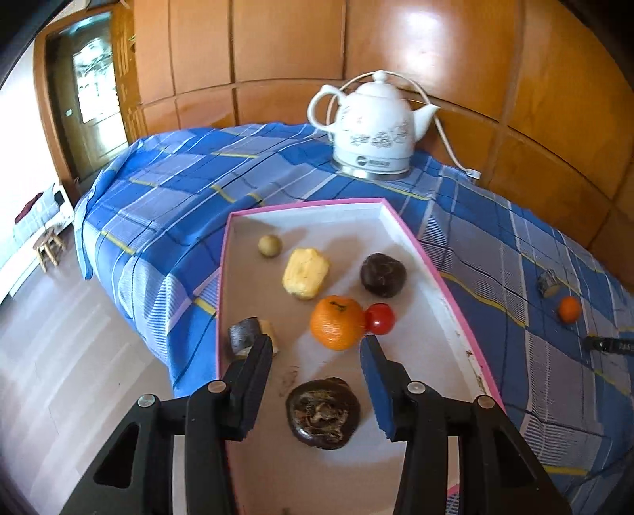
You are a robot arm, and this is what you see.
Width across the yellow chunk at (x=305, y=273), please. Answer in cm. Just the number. 3.6
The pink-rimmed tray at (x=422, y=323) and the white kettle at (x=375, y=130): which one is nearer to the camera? pink-rimmed tray
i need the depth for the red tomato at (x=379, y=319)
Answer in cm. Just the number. 17.9
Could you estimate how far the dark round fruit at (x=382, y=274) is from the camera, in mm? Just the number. 204
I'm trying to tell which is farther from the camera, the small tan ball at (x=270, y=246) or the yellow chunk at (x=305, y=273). small tan ball
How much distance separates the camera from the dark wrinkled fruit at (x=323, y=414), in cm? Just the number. 12.7
